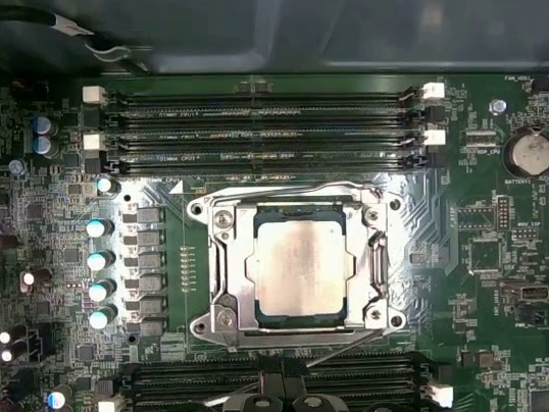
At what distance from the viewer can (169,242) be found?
19.0 centimetres

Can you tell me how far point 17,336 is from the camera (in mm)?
176

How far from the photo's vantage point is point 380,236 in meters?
0.193

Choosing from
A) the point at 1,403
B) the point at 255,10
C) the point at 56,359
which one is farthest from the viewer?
the point at 56,359

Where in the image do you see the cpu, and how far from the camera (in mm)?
(300,267), 187 mm

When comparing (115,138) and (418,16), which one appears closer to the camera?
(418,16)

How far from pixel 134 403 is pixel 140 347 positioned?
25mm

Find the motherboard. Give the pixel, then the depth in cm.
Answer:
(34, 173), 18.5 cm

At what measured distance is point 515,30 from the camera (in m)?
0.163

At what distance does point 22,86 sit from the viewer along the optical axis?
0.172 meters

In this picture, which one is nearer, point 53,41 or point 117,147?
point 53,41

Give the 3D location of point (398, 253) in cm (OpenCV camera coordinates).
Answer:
(6.1, 2.3, 20.0)

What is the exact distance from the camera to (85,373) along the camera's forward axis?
186mm

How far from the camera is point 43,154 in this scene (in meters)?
0.178

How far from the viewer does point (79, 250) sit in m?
0.186

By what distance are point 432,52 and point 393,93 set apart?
2.4 centimetres

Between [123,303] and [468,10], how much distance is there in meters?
0.186

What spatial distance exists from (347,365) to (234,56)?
154mm

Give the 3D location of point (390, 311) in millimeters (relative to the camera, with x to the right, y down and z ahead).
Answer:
(57, 52, 198)
